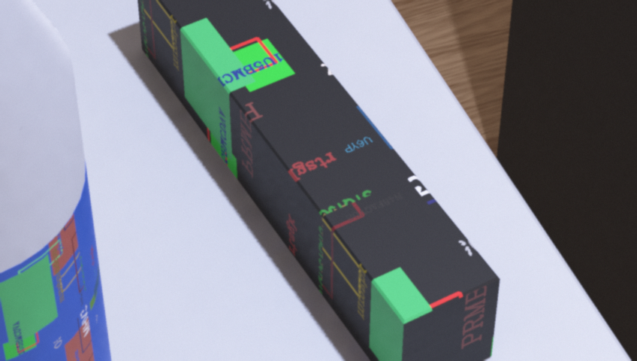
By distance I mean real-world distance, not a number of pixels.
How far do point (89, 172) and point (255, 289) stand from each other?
8.4 centimetres

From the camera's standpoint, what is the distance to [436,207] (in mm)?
666

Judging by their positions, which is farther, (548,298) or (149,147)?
(149,147)

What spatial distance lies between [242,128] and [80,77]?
9.4cm

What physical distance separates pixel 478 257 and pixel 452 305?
0.066ft

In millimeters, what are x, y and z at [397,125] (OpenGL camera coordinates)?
(30, 21, -751)

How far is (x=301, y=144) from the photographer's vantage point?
68.5cm

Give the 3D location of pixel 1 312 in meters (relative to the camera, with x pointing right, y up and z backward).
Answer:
(-0.084, -0.035, -0.521)

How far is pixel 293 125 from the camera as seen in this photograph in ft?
2.266

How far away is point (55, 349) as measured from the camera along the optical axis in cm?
54.7

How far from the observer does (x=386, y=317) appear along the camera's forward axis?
0.646 metres

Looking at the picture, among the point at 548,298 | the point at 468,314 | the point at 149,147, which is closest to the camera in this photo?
the point at 468,314

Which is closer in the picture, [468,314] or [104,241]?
[468,314]

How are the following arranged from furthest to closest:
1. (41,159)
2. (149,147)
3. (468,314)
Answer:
(149,147) > (468,314) > (41,159)

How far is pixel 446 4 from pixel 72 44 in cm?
116.7

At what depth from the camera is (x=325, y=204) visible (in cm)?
66.7

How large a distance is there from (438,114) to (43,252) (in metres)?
0.269

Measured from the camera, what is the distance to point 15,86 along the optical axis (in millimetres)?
483

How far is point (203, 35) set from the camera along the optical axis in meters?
0.721

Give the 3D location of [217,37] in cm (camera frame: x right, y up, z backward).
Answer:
(-3.7, 5.2, -72.0)

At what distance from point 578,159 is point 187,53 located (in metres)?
0.902

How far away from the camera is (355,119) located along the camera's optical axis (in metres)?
0.693

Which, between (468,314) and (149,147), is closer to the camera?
(468,314)
